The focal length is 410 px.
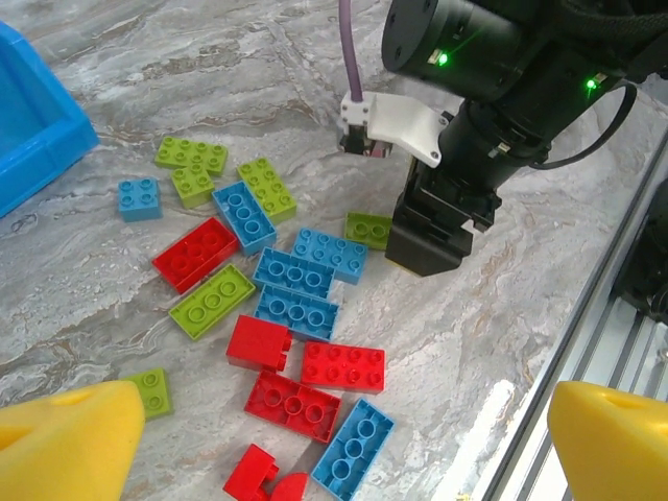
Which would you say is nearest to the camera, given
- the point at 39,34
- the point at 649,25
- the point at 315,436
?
the point at 649,25

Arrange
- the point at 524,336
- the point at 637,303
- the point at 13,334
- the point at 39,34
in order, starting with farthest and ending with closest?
1. the point at 39,34
2. the point at 637,303
3. the point at 524,336
4. the point at 13,334

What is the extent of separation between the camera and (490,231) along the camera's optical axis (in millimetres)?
420

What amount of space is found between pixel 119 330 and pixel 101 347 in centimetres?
1.7

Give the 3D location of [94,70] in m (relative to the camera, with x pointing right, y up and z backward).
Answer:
(-0.268, 0.198, -0.444)

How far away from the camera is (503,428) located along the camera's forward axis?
1.078ft

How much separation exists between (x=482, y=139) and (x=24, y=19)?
0.535m

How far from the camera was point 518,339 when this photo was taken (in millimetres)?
368

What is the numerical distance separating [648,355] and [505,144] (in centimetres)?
28.2

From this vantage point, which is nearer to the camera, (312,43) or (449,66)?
(449,66)

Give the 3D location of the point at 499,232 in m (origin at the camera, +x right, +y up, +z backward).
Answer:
(0.165, 0.020, -0.421)

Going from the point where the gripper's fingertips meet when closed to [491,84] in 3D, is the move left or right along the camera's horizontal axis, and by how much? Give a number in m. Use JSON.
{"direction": "right", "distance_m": 0.077}

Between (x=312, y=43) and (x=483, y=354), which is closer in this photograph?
(x=483, y=354)

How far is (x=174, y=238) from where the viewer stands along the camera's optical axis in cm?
36.5

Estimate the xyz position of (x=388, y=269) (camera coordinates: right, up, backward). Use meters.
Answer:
(0.046, -0.017, -0.381)

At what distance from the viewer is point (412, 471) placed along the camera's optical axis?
30.4cm

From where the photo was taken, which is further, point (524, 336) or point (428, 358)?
point (524, 336)

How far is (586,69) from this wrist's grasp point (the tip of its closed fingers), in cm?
20.6

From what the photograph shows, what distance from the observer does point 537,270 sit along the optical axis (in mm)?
405

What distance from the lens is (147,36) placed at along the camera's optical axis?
18.96 inches

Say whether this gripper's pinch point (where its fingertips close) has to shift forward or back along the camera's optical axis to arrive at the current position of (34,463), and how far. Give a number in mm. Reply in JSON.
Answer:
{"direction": "back", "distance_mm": 30}

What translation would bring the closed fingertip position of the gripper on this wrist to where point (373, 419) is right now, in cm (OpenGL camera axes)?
(2.4, -8.9, -20.8)

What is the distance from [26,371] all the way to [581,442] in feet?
1.166

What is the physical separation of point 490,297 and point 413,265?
0.373 ft

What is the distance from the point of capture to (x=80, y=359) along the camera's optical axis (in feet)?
1.004

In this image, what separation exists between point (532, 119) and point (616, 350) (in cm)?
26.7

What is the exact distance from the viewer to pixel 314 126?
17.80 inches
